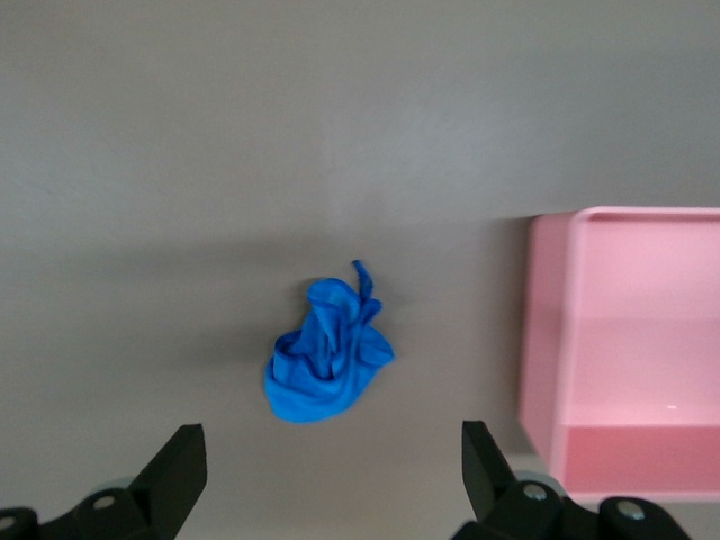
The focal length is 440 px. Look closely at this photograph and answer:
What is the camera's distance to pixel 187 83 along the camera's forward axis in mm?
382

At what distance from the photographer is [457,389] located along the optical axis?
0.437 m

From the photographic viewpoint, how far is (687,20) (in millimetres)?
382

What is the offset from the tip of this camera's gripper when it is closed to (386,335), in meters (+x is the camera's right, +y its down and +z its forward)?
(0.034, 0.003, 0.262)

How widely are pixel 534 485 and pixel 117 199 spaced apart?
0.414m

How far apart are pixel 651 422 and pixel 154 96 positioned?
1.905 ft

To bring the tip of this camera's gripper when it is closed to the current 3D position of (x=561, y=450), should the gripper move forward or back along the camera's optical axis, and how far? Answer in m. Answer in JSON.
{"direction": "forward", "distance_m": 0.187}

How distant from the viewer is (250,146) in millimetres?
393

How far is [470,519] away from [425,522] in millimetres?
53

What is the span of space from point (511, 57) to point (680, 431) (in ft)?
1.333

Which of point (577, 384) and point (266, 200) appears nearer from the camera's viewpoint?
point (266, 200)

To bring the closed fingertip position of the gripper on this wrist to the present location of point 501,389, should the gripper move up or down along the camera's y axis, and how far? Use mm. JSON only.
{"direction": "down", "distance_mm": 59}

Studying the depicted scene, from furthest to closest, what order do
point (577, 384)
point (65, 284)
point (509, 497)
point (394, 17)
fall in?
point (577, 384), point (65, 284), point (394, 17), point (509, 497)

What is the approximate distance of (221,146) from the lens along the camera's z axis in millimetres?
392

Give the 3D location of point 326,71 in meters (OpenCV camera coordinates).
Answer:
(-0.032, -0.177, 0.383)

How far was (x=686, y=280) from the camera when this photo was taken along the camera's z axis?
0.420 meters

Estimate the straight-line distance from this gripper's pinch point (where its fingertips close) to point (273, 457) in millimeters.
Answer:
322

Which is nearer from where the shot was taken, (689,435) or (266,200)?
(266,200)

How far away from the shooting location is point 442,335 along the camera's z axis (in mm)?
428

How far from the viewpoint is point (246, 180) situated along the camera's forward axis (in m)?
0.398

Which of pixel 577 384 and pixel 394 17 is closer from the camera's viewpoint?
pixel 394 17

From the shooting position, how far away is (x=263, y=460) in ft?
1.465

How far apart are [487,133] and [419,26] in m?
0.111

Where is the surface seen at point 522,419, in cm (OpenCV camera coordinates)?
(15.9, 14.6, 43.0)

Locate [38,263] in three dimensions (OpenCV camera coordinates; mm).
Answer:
(-305, -8, 407)

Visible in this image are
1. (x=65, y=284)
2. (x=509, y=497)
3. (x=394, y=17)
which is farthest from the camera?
(x=65, y=284)

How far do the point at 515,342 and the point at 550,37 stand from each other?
11.09 inches
